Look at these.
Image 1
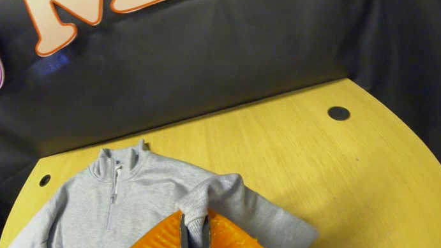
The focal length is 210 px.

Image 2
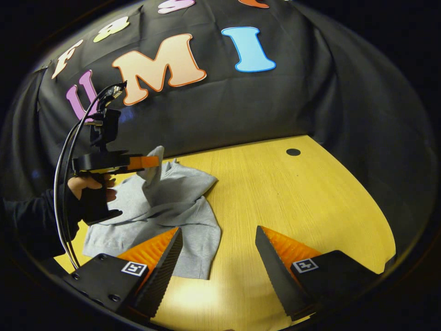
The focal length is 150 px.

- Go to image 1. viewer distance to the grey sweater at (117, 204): 35.1 cm
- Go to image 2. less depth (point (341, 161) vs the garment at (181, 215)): The garment at (181, 215)
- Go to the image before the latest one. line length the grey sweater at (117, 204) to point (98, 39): 41.4 cm
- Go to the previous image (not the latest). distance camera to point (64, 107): 44.2 cm
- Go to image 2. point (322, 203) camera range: 28.1 cm
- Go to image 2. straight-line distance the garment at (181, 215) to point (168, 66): 61.1 cm
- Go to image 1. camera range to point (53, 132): 48.2 cm
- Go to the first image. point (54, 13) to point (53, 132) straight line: 41.5 cm
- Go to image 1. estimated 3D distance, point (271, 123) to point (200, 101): 18.6 cm
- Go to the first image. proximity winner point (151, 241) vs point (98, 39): Point (151, 241)
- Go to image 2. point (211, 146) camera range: 65.2 cm
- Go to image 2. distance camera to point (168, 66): 43.6 cm
